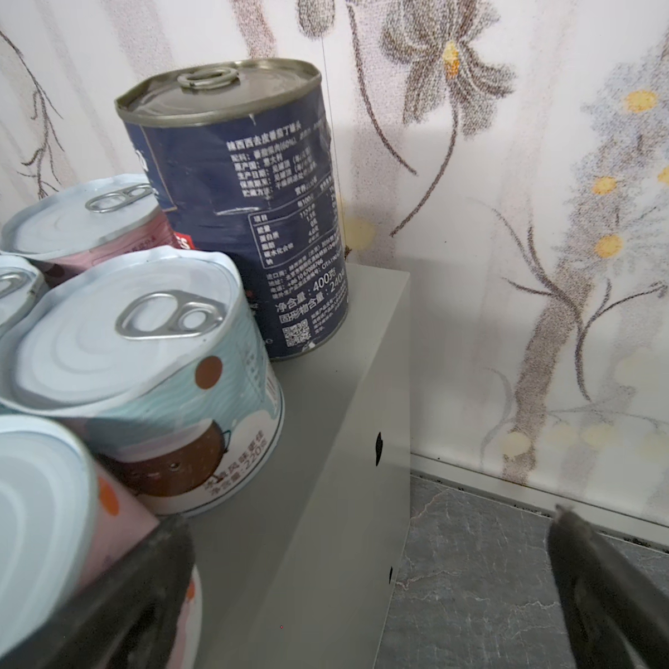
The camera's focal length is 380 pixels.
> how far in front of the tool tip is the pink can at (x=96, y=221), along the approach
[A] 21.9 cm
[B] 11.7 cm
B
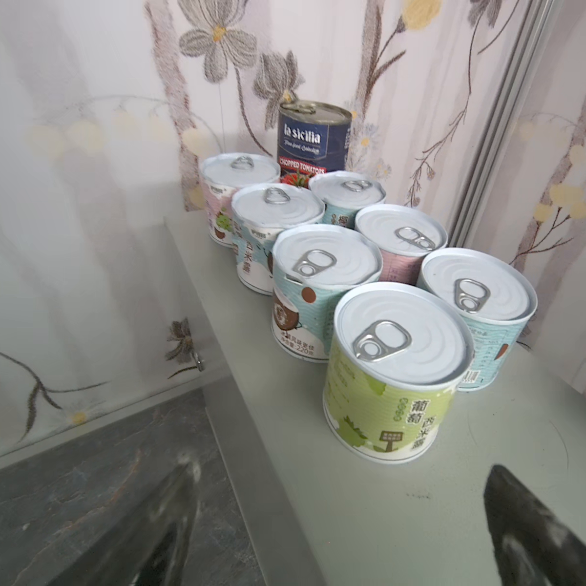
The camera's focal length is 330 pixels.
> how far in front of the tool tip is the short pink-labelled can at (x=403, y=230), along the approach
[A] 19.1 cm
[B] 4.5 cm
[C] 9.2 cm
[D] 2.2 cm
A
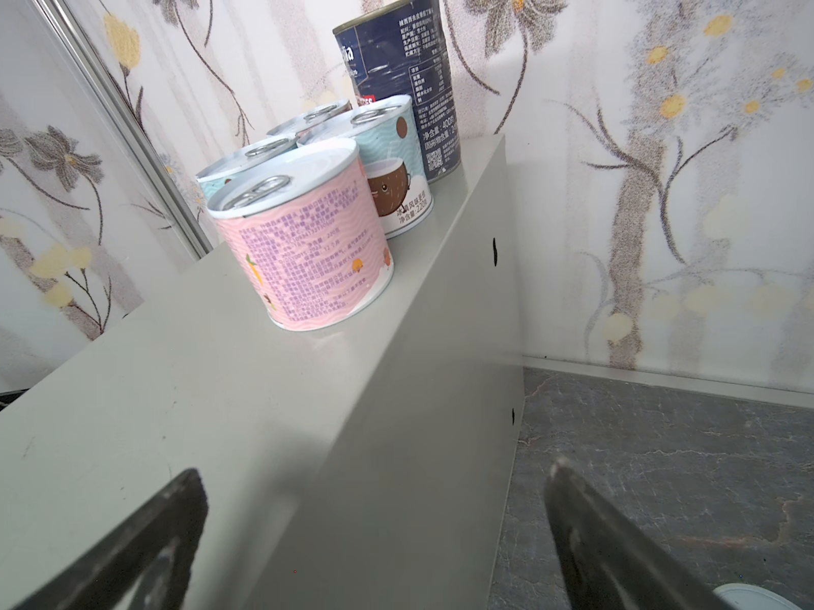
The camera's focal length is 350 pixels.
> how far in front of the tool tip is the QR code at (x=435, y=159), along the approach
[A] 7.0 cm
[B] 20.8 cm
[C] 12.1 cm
B
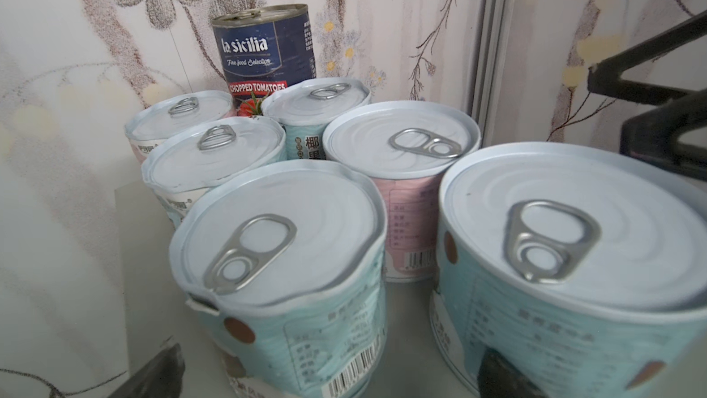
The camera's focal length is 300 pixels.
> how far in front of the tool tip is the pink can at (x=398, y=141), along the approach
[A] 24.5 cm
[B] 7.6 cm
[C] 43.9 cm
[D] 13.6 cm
B
